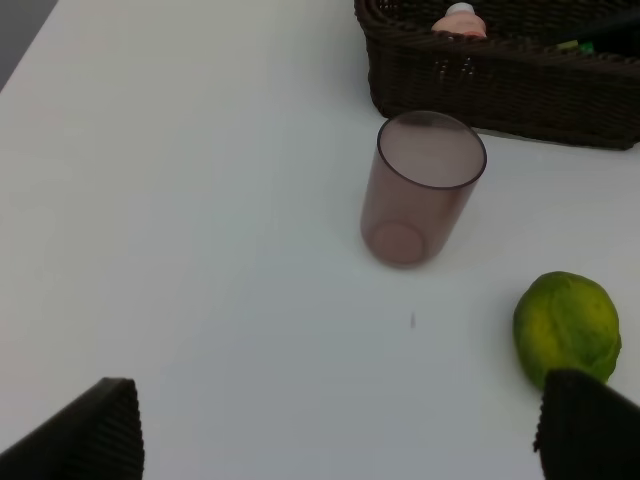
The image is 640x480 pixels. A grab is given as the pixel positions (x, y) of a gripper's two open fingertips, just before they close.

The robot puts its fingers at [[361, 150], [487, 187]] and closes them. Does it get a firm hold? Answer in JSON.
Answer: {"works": true}

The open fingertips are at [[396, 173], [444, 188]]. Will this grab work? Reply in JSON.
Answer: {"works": false, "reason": "misses"}

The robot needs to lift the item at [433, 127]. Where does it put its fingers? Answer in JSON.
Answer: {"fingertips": [[354, 158], [488, 202]]}

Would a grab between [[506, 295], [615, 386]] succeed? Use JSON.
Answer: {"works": true}

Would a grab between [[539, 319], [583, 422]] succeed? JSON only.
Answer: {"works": false, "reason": "finger_hits_object"}

